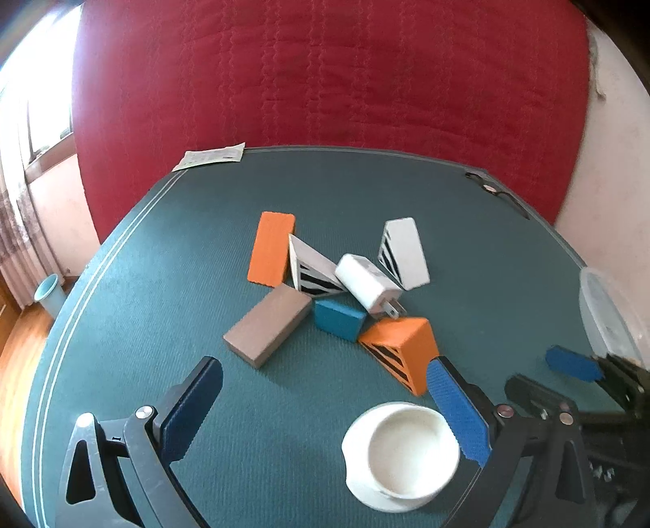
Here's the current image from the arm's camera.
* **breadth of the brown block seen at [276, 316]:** 3.0 centimetres
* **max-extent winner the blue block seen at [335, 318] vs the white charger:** the white charger
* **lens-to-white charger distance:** 17.4 centimetres
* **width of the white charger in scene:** 2.6 centimetres
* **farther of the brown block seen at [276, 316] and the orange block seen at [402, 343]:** the brown block
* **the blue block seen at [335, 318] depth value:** 15.7 centimetres
